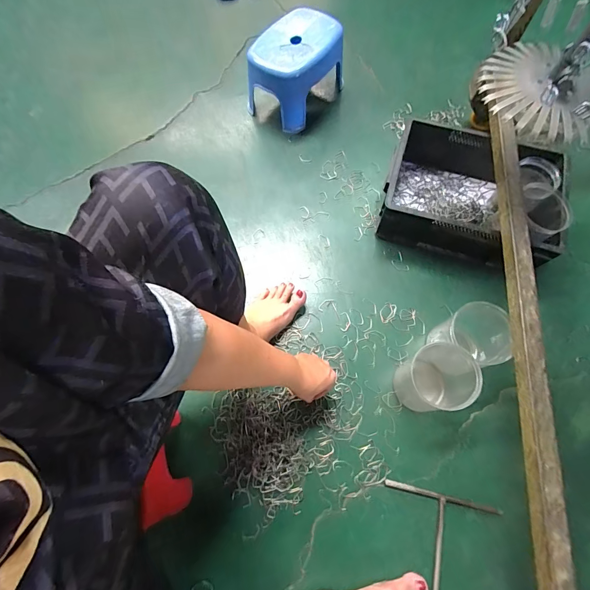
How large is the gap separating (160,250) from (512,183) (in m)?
0.626

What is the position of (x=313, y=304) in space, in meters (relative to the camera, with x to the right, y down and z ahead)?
(0.039, 0.020, 0.686)

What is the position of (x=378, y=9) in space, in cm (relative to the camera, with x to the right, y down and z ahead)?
(28.2, -95.8, 111.4)

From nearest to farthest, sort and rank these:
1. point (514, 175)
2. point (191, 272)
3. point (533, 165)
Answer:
point (191, 272) → point (514, 175) → point (533, 165)

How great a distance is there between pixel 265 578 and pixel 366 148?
3.043 feet

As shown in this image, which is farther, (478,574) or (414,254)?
(414,254)

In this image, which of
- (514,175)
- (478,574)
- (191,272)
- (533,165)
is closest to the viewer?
(191,272)

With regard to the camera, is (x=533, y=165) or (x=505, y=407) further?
(x=533, y=165)

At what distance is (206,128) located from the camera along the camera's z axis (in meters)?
0.887

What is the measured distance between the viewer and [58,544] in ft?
0.679

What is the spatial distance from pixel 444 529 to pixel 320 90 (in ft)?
3.366

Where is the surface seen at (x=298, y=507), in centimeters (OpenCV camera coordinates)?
(0.5, 36.0, 56.3)

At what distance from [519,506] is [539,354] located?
0.882ft

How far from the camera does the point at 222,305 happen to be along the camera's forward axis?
1.304ft

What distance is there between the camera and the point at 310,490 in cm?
57.1

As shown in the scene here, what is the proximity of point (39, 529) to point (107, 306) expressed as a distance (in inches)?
4.82

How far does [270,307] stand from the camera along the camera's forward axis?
65.3 centimetres

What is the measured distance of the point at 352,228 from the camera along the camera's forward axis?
0.754m

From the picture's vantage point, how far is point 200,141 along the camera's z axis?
2.824ft

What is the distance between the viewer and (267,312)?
644 mm

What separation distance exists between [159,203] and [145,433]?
0.261m

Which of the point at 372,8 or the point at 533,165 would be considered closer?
the point at 533,165

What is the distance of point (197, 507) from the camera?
569 mm
